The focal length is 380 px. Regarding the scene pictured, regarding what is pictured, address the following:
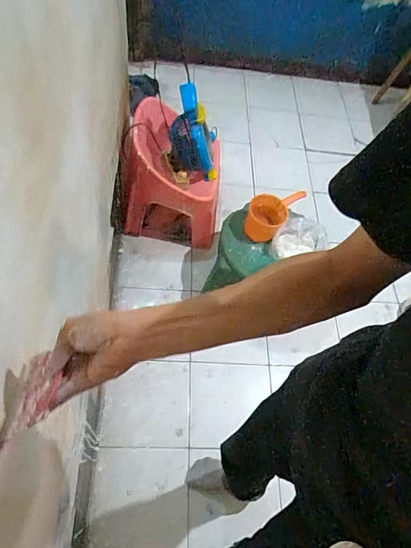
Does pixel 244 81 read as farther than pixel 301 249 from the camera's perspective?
Yes

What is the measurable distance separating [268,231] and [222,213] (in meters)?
0.551

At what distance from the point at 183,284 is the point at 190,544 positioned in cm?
91.4

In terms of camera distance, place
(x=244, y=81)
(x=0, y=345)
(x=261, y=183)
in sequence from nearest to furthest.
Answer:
(x=0, y=345), (x=261, y=183), (x=244, y=81)

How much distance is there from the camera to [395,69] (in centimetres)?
216.1

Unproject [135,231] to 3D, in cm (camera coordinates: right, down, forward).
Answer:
(-28.0, -16.7, 155.0)

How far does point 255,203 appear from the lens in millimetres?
1344

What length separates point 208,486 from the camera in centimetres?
116.4

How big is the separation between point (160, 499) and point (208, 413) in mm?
293

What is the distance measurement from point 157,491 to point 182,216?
96.1 centimetres

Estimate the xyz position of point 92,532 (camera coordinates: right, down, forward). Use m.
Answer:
(-0.328, 0.752, 1.065)

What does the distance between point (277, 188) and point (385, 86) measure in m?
0.927

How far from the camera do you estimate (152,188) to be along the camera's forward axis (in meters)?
1.375

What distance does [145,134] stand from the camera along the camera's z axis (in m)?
1.401

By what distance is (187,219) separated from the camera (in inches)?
59.56

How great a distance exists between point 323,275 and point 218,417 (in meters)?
0.948

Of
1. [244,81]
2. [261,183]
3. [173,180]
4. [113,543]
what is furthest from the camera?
[244,81]

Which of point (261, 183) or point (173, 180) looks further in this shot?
point (261, 183)

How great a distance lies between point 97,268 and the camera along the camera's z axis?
4.252ft

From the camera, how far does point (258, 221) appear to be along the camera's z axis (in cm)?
135.3

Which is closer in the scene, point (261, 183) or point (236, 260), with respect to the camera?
point (236, 260)

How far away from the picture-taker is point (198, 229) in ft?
5.093

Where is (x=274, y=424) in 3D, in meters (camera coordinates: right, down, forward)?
(0.119, 0.260, 0.648)
